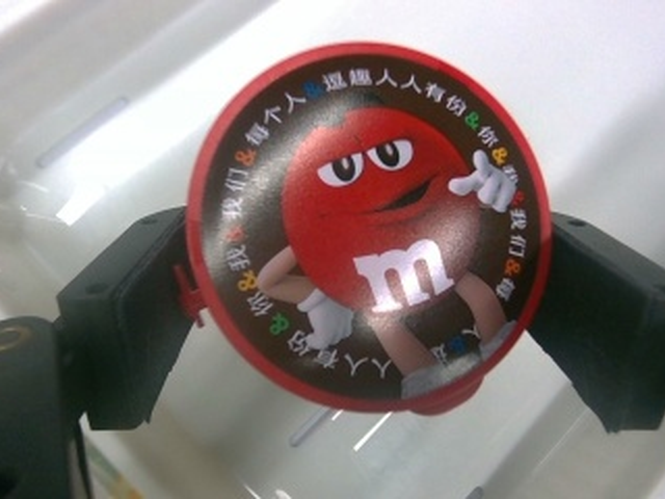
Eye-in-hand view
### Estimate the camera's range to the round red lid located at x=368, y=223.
Roughly 6.9 cm.

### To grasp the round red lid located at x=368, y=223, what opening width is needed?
It measures about 5.9 cm.

